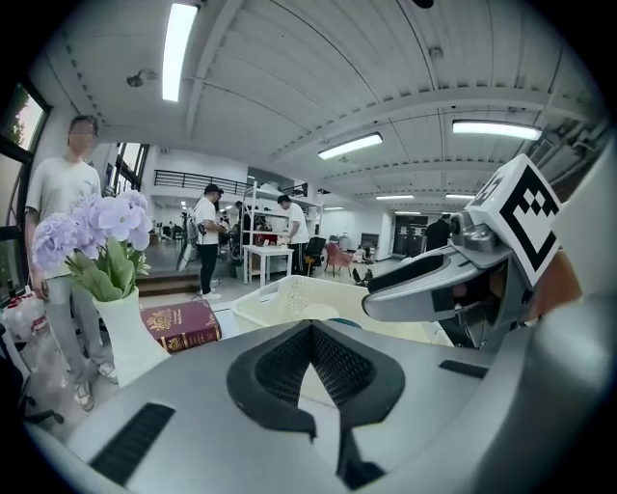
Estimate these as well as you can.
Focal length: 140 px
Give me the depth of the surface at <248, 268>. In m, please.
Approximately 2.630 metres
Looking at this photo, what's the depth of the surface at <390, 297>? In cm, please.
Approximately 9.1 centimetres
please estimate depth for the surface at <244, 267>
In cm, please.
Approximately 256.7 centimetres
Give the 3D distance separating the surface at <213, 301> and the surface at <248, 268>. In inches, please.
Approximately 36.3 inches
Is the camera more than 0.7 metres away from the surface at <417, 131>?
Yes
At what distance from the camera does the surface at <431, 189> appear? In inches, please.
Approximately 138.2 inches
